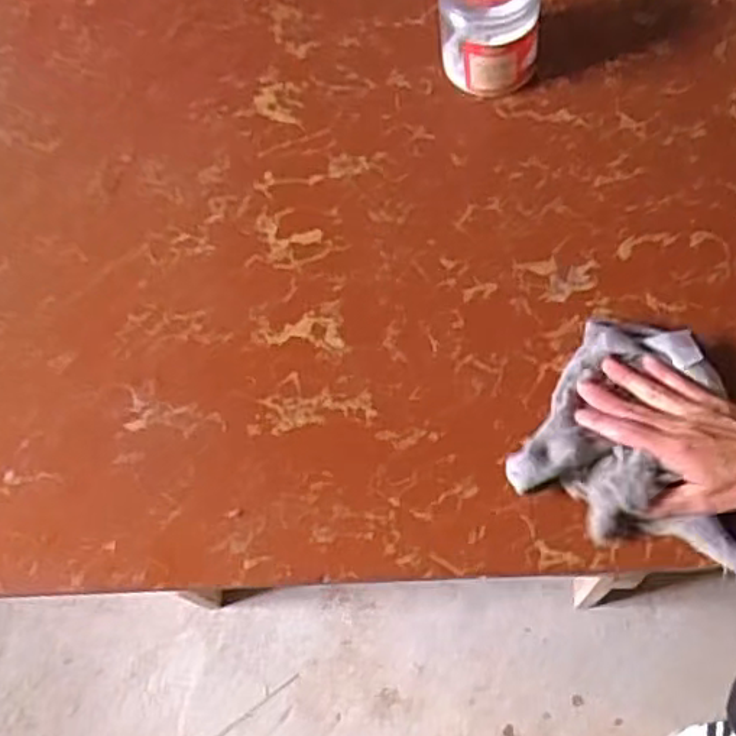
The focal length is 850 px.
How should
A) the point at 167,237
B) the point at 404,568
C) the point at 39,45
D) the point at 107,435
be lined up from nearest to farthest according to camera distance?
the point at 404,568 → the point at 107,435 → the point at 167,237 → the point at 39,45

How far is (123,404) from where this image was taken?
2.281 feet

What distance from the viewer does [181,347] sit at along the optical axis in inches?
27.98

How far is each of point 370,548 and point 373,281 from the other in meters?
0.227

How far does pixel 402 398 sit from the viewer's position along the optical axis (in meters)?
0.669

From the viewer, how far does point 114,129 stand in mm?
822

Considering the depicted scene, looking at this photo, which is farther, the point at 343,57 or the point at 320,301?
the point at 343,57

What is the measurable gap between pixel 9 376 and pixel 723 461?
55.3 cm

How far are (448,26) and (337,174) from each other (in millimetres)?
163

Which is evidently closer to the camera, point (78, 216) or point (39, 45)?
point (78, 216)

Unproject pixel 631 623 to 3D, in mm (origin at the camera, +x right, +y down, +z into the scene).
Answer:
(371, 361, 1137)

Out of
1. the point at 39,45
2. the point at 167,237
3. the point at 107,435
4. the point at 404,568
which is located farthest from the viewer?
the point at 39,45

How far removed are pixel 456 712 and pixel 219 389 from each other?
66.4cm

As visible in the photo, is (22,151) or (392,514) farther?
(22,151)

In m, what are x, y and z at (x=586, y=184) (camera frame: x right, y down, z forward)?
(0.193, -0.159, 0.737)

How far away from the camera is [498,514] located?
61.7 centimetres

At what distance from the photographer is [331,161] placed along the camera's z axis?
2.544ft

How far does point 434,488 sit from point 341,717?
64.8cm

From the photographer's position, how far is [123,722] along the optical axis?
3.905 feet

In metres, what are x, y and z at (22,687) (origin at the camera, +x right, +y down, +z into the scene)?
(-0.472, 0.449, 1.243)

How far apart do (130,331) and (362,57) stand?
1.095 ft

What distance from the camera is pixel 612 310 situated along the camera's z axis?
68.1 centimetres

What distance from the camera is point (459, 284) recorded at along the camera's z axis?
707 millimetres
